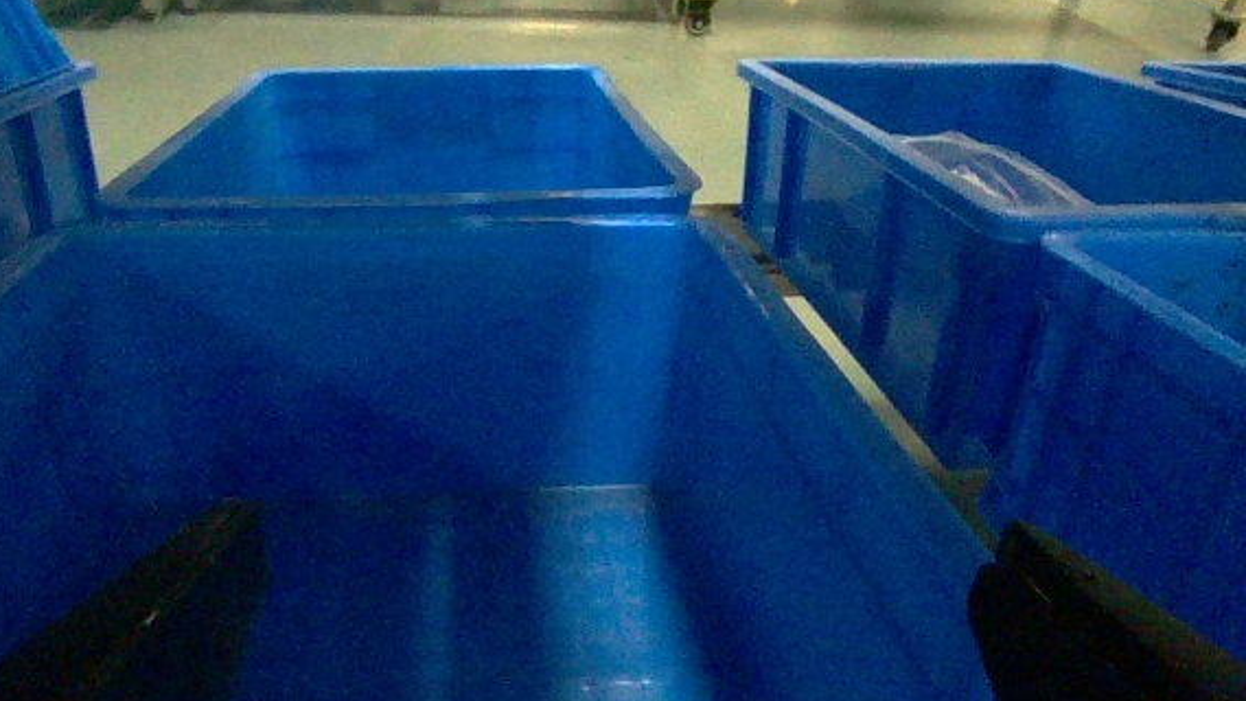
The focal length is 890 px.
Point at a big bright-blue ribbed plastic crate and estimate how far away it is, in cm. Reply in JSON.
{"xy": [1126, 452], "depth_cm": 38.2}
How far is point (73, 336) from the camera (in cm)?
41.5
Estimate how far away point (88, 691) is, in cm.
7.0
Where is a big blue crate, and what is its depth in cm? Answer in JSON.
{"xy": [382, 171], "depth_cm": 87.2}
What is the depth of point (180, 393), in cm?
46.8
